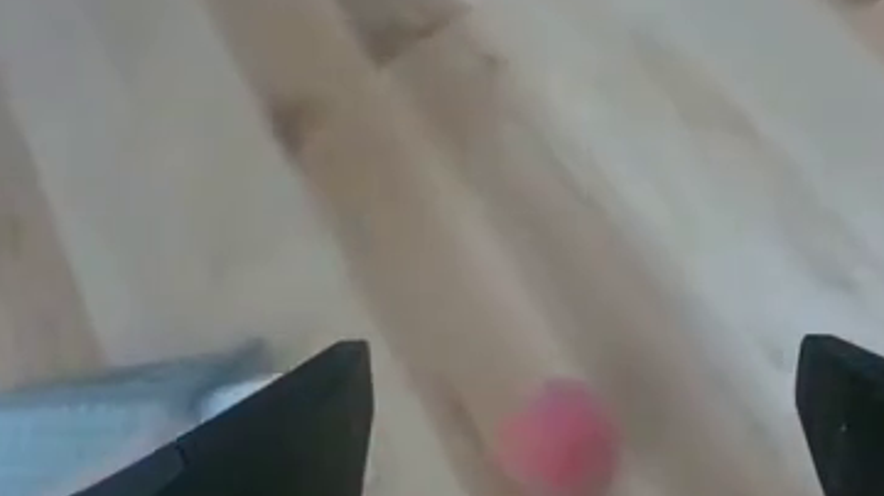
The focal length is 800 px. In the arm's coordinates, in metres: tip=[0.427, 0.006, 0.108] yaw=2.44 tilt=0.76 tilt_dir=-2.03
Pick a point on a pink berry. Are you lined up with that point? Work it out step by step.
Pink berry: pixel (556, 440)
Where the gripper would land if it went straight down: (646, 457)
Offset right in the image ≈ -0.022 m
Offset up in the image ≈ 0.003 m
Image right, in the arm's axes = (cos(yaw), sin(yaw)) = (cos(2.44), sin(2.44)) = (-0.764, 0.645)
Image up, in the arm's axes = (-sin(yaw), cos(yaw)) = (-0.645, -0.764)
Move = offset right * image right + offset up * image up = -0.022 * (-0.764, 0.645) + 0.003 * (-0.645, -0.764) = (0.015, -0.016) m
New position = tip + move = (0.427, 0.006) + (0.015, -0.016) = (0.442, -0.010) m
Distance to move = sqrt(0.015^2 + (-0.016)^2) = 0.022 m
Lined up (within 0.02 m)? 0.022 >= 0.02, so no
